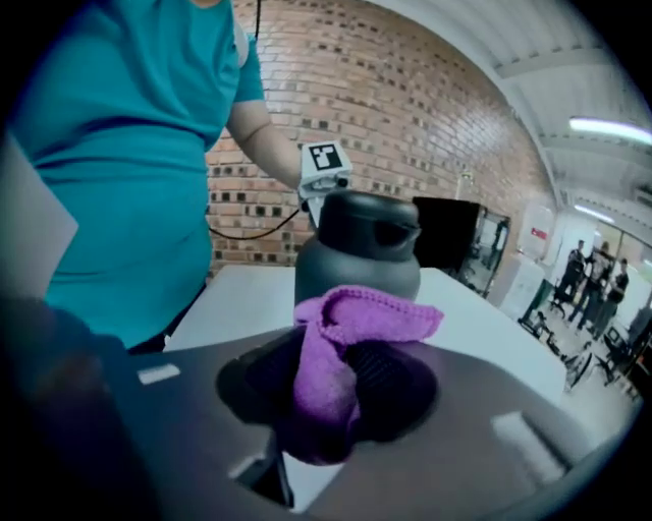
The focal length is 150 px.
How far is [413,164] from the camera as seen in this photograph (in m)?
0.692

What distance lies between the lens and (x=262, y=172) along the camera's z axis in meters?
0.603

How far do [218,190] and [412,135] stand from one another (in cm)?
99.9

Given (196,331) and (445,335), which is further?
(445,335)

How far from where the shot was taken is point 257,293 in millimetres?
333

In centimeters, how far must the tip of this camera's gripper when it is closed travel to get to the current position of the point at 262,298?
26.0

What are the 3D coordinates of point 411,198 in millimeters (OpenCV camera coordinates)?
(457, -305, 764)

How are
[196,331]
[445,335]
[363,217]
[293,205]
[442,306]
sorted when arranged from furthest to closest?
[293,205] → [442,306] → [445,335] → [196,331] → [363,217]

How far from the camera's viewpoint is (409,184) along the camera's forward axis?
0.732m

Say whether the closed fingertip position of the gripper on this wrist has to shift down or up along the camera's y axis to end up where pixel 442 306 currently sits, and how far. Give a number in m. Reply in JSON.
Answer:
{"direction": "down", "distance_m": 0.091}

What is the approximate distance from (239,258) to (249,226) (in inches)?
7.14

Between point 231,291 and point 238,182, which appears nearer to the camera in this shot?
point 231,291

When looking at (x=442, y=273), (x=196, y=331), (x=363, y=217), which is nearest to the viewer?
(x=363, y=217)

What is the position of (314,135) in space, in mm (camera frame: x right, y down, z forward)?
(-60, -521, 580)

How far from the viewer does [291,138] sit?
57.0 cm

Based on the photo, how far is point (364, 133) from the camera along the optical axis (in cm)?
60.4

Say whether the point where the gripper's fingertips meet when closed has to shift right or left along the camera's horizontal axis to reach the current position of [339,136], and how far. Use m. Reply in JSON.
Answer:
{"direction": "right", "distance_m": 0.060}

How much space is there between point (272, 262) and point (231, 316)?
0.517m

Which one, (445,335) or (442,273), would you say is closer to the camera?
(445,335)

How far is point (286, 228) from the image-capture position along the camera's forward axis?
71.5cm

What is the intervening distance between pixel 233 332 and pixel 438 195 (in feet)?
3.662

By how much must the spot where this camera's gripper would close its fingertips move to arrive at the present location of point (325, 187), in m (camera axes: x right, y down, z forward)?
(0.003, -0.163, 0.136)

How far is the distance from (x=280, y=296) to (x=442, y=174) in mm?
1057

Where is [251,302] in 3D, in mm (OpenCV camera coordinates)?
(-166, 105, 306)

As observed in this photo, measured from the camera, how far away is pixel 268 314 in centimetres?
28.3

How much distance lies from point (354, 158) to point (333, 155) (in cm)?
50.6

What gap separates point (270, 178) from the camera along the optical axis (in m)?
0.620
